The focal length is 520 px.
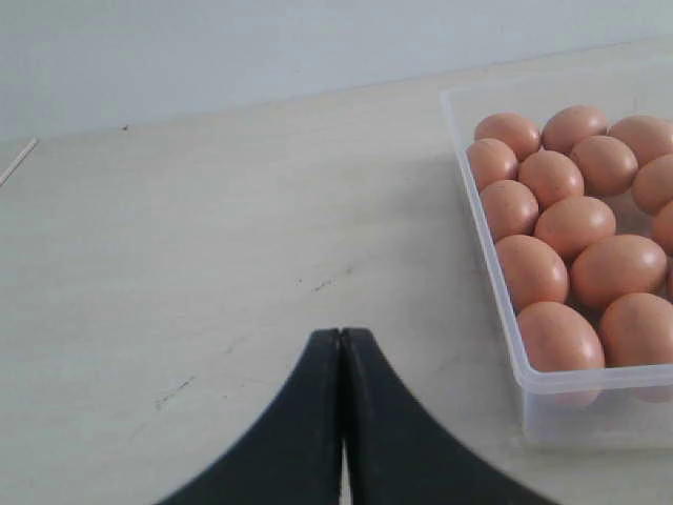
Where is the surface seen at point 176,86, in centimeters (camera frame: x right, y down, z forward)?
(-19.4, -17.4, 63.8)

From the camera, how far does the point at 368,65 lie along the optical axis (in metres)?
0.630

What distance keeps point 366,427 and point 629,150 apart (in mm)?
352

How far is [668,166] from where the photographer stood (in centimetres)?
33.3

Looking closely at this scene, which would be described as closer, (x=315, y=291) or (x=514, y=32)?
(x=315, y=291)

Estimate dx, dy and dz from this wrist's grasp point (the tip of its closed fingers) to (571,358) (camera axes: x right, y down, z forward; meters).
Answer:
(0.108, 0.028, 0.122)

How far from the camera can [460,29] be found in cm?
61.2

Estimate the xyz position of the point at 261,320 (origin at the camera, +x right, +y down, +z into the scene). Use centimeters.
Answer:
(-5.0, 6.2, 35.1)

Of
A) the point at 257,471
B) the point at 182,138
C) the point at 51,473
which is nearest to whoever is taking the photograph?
the point at 257,471

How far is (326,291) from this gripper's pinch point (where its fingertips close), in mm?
246

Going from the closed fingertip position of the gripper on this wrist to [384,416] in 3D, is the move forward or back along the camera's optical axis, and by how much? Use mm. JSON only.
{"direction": "back", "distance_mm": 40}

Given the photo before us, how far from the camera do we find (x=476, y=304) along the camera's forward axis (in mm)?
337

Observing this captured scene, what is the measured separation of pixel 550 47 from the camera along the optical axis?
63.0 centimetres

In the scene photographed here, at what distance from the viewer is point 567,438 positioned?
0.825ft

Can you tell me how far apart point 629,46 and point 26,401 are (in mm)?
698

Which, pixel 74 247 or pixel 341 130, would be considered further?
pixel 341 130

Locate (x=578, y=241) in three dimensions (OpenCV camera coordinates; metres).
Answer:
(0.144, 0.007, 0.306)

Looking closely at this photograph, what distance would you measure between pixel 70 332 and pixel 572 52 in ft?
2.012

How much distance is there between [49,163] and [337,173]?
34.6cm

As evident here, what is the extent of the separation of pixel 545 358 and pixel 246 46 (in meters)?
0.502

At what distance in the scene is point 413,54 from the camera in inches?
24.63

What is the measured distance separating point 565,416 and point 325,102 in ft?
1.538

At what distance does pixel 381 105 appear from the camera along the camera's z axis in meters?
0.597

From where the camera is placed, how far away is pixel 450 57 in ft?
2.068

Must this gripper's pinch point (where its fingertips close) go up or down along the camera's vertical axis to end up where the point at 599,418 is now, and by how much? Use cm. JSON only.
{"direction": "down", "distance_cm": 5.7}

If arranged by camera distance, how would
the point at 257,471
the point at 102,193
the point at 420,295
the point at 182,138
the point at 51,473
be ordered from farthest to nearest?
the point at 182,138 > the point at 102,193 > the point at 420,295 > the point at 51,473 > the point at 257,471

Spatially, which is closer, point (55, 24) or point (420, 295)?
point (420, 295)
